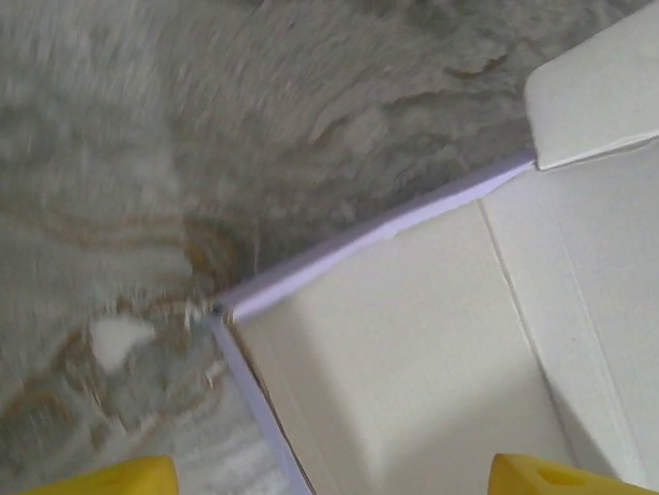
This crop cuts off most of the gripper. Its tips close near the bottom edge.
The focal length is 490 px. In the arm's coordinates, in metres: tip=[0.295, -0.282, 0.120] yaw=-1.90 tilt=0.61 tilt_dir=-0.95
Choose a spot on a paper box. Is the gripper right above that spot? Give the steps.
Paper box: at (527, 311)
Spot straight below the gripper: (230, 401)
Offset right in the image: about 0.148 m
Offset up in the image: about 0.036 m
Image right, in the arm's axes = (cos(yaw), sin(yaw)) = (cos(-1.90), sin(-1.90)) = (-0.323, -0.946)
Image up, in the arm's axes = (-sin(yaw), cos(yaw)) = (0.946, -0.323)
Move = offset right * image right + offset up * image up = 0.148 * (-0.323, -0.946) + 0.036 * (0.946, -0.323) = (-0.014, -0.152) m
Goal = tip + move = (0.295, -0.282) + (-0.014, -0.152) = (0.281, -0.434) m
Length of the move = sqrt((-0.014)^2 + (-0.152)^2) = 0.153 m
Lined up (within 0.02 m)? 0.153 >= 0.02, so no
